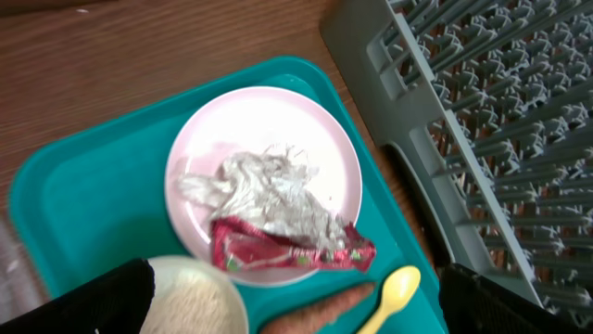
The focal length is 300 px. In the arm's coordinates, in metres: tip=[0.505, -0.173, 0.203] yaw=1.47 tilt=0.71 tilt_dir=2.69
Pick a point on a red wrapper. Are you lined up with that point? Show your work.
Red wrapper: at (247, 250)
Going straight down, the gripper lands at: (239, 247)
Error right in the image ~ 0.007 m
Error up in the image ~ -0.002 m
Image right, in the arm's axes = (cos(yaw), sin(yaw)) = (cos(1.47), sin(1.47)) = (0.101, 0.995)
Image up, in the arm's axes = (-sin(yaw), cos(yaw)) = (-0.995, 0.101)
Move = error right * image right + error up * image up = 0.007 * (0.101, 0.995) + (-0.002) * (-0.995, 0.101) = (0.003, 0.007) m
Goal = tip + move = (0.505, -0.173) + (0.003, 0.007) = (0.508, -0.166) m
Length of the move = sqrt(0.003**2 + 0.007**2) = 0.008 m
Lined up (within 0.02 m)? 0.008 < 0.02, so yes
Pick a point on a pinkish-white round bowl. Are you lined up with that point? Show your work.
Pinkish-white round bowl: at (256, 117)
Going straight down, the gripper lands at: (239, 247)
Error right in the image ~ 0.013 m
Error up in the image ~ 0.124 m
Image right, in the arm's axes = (cos(yaw), sin(yaw)) = (cos(1.47), sin(1.47)) = (0.101, 0.995)
Image up, in the arm's axes = (-sin(yaw), cos(yaw)) = (-0.995, 0.101)
Move = error right * image right + error up * image up = 0.013 * (0.101, 0.995) + 0.124 * (-0.995, 0.101) = (-0.122, 0.025) m
Goal = tip + move = (0.505, -0.173) + (-0.122, 0.025) = (0.383, -0.148) m
Length of the move = sqrt((-0.122)**2 + 0.025**2) = 0.125 m
Lined up (within 0.02 m)? 0.125 >= 0.02, so no
